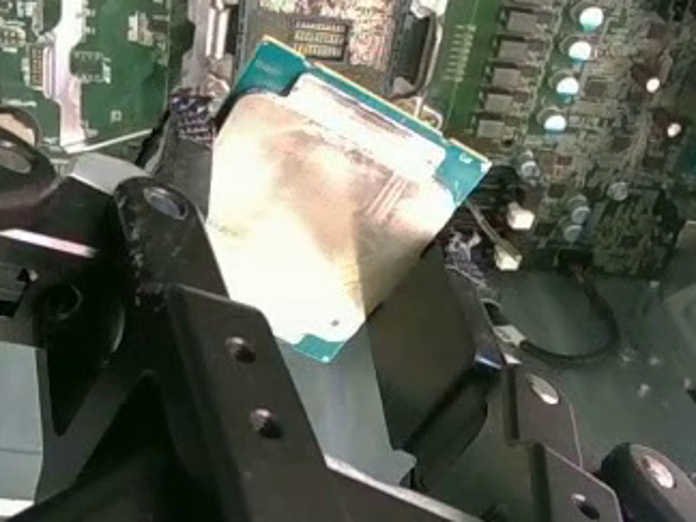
Operator: How far into the scene is the point at (505, 454), counting from the camera (mm)?
Robot: about 104mm
Operator: How far into the scene is the point at (74, 400), counting from the camera (mm)?
Robot: about 103mm
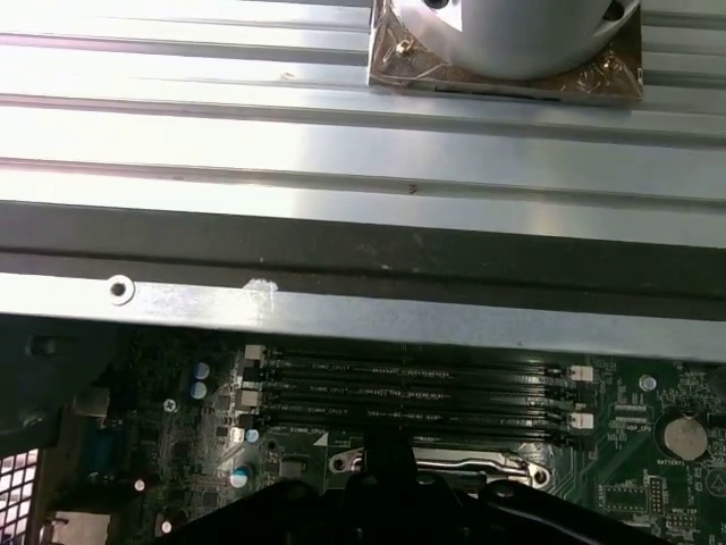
Operator: How far into the scene is the point at (651, 130), counting from the camera (mm)?
Robot: about 263mm
Operator: How far into the scene is the point at (472, 461), counting from the camera (mm)?
Robot: about 207mm
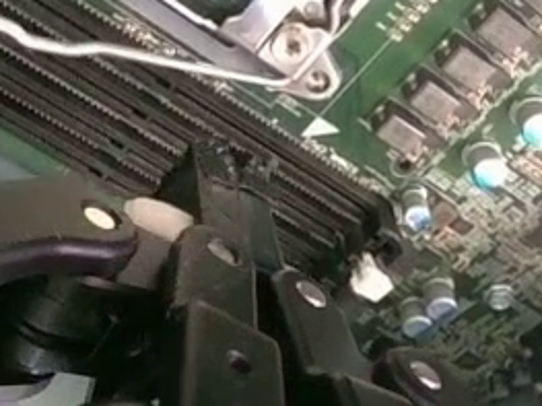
Operator: How far into the scene is the point at (97, 194), counting from the camera (mm)?
Robot: about 114mm
Operator: How far into the scene is the point at (458, 367), counting from the camera (mm)?
Robot: about 250mm
